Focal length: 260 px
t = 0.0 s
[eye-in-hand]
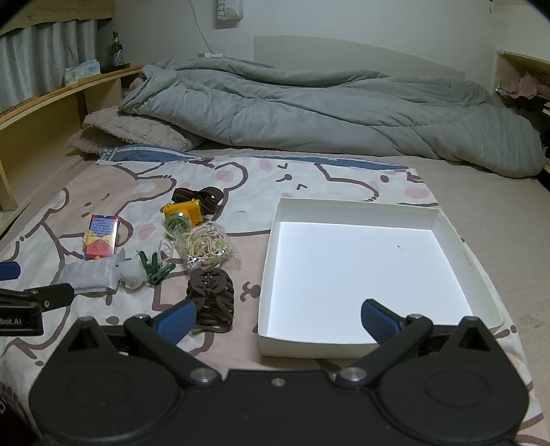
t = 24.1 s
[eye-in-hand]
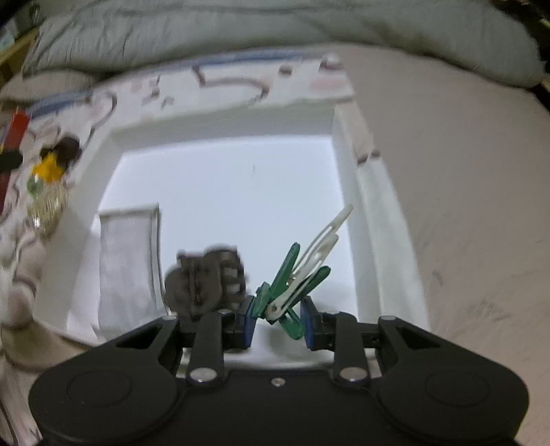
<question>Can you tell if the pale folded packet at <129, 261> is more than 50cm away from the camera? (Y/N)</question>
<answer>N</answer>
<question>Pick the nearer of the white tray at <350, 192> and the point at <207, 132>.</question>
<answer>white tray at <350, 192></answer>
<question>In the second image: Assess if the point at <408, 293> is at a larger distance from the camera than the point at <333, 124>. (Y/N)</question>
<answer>N</answer>
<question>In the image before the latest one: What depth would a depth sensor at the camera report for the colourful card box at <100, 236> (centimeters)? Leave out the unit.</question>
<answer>37.9</answer>
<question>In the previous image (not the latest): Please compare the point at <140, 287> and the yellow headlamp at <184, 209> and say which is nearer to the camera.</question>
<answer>point at <140, 287></answer>
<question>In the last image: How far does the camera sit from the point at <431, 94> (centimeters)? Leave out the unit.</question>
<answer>40.3</answer>
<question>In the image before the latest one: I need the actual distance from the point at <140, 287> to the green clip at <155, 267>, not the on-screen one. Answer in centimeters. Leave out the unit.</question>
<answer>4.1</answer>
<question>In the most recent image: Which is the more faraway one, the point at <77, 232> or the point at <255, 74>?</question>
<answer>point at <255, 74></answer>
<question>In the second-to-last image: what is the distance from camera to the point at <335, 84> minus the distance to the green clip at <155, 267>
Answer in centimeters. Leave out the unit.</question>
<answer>61.8</answer>
